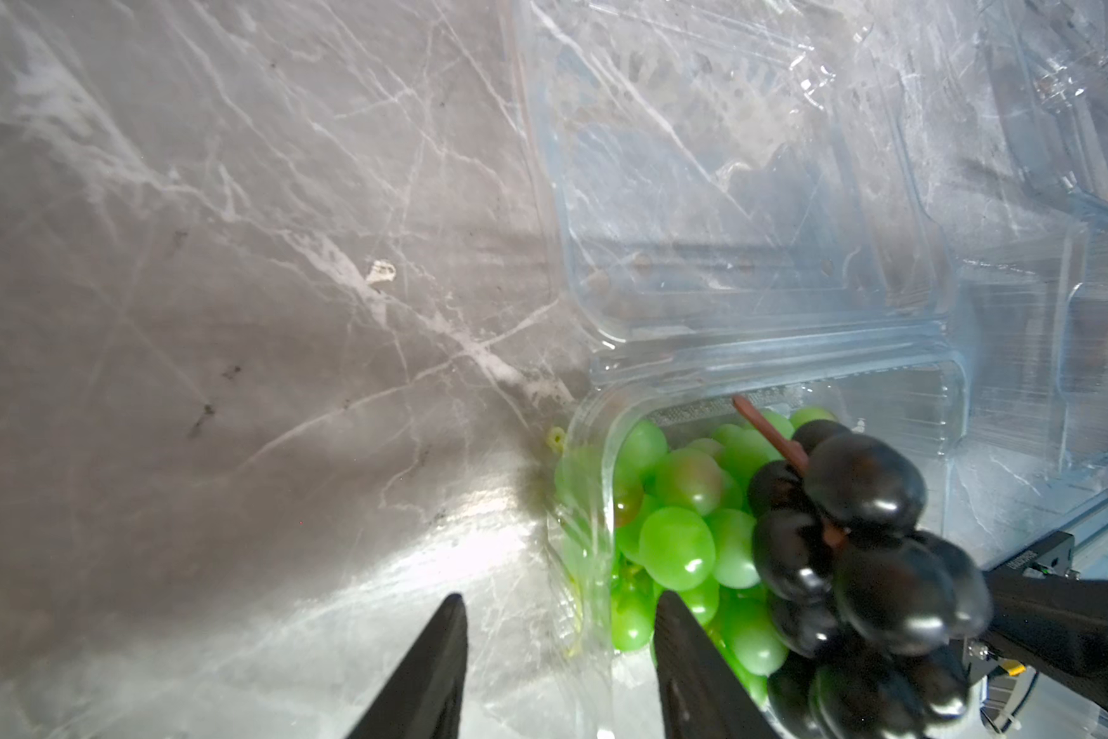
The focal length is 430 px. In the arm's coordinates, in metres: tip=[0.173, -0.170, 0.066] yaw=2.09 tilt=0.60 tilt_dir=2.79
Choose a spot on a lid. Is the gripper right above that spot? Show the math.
Lid: pixel (728, 198)
Where the gripper would land: (491, 523)
Offset right in the picture ≈ 0.101 m
Offset up in the picture ≈ 0.110 m
Picture right, in the arm's axes = (cos(yaw), sin(yaw)) = (cos(2.09), sin(2.09)) = (-0.496, 0.868)
Picture up, in the arm's axes = (-sin(yaw), cos(yaw)) = (-0.868, -0.496)
Move = offset right * picture right + offset up * picture up = 0.101 * (-0.496, 0.868) + 0.110 * (-0.868, -0.496) = (-0.146, 0.033) m
New position = tip + move = (0.173, -0.170) + (-0.146, 0.033) = (0.027, -0.137) m
Length of the move = sqrt((-0.146)^2 + 0.033^2) = 0.150 m
Lined up (within 0.02 m)? 0.150 >= 0.02, so no
